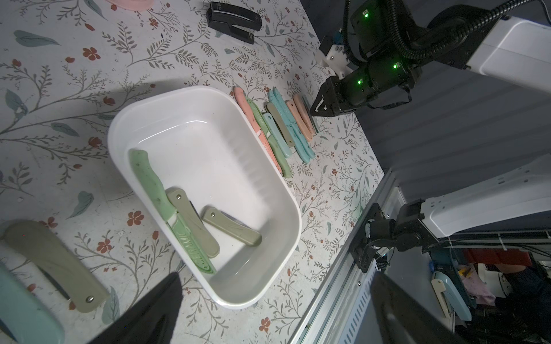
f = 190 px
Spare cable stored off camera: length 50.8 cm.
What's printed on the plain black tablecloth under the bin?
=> The tablecloth isn't plain black; it's a light cloth printed with red flowers and leafy sprigs.
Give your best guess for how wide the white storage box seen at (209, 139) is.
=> About 16.3 centimetres across.
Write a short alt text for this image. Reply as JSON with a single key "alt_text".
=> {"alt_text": "White bin holding green and grey-brown handled items on a floral tablecloth, with robot arms at the right"}
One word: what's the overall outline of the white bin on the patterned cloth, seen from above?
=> Rectangular
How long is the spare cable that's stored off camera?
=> The spare cable is 50.8 cm long.
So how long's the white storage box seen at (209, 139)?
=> Around 24.7 centimetres, longest side.
